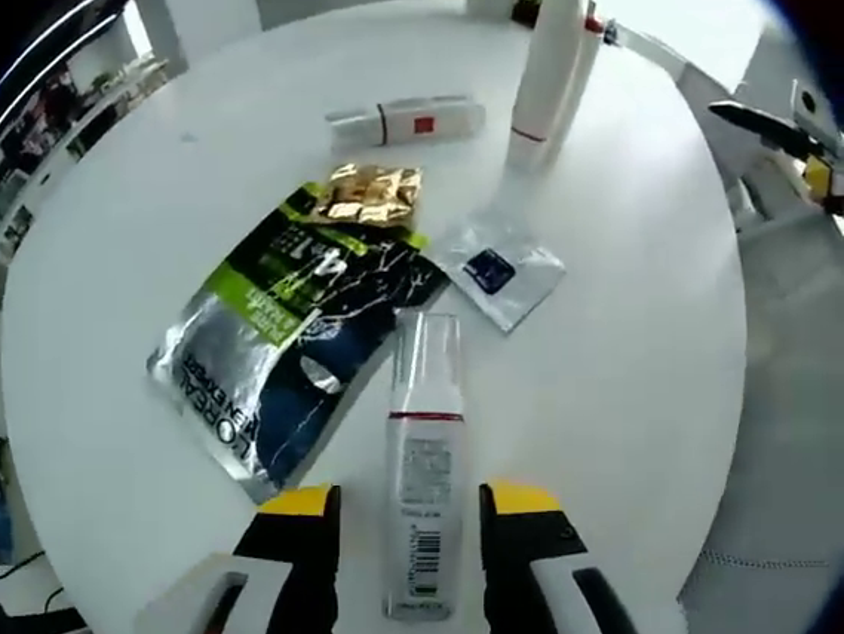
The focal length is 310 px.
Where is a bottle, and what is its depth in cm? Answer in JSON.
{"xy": [426, 475], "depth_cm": 10.3}
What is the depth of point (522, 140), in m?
0.160
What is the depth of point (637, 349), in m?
0.144
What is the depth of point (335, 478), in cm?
12.8
